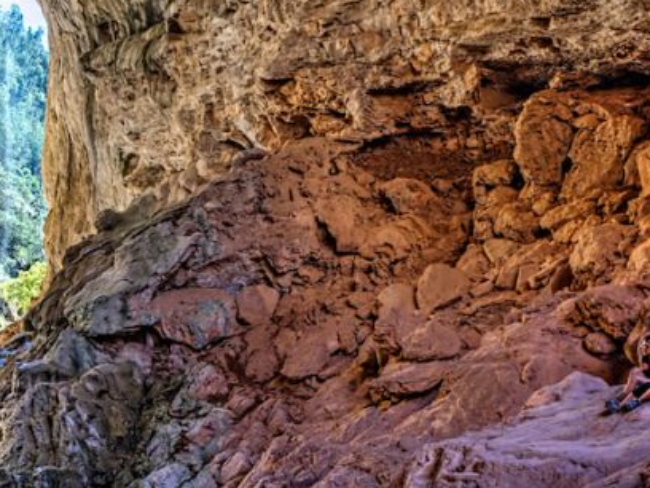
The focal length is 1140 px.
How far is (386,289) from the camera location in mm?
12574

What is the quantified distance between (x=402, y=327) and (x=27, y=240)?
1705 inches

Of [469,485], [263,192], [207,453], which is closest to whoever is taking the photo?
[469,485]

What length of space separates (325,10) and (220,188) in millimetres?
2555

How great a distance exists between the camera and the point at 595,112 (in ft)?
39.8

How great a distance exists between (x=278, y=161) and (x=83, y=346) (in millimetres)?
3244

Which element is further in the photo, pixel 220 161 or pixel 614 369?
pixel 220 161

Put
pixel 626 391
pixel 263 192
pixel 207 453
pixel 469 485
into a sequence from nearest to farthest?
1. pixel 469 485
2. pixel 626 391
3. pixel 207 453
4. pixel 263 192

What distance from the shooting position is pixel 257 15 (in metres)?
13.6

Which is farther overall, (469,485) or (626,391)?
(626,391)

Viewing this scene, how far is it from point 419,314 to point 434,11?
3.24 meters

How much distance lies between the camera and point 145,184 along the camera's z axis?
52.7 feet

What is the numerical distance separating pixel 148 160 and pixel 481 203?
5.16 meters

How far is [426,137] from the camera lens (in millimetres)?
13781

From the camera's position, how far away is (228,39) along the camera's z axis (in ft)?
46.2

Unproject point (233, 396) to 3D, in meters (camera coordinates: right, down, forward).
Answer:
(-1.00, 1.65, 12.33)

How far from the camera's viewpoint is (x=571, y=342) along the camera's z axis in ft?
31.9

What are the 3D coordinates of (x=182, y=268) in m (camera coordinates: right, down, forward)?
(-1.70, 0.30, 13.48)

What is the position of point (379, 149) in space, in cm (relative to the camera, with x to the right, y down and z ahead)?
(64, -114, 1383)

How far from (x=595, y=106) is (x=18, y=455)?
7217 millimetres

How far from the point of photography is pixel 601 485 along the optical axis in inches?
194

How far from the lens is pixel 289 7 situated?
1326 cm

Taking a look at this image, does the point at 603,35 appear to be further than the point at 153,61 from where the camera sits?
No
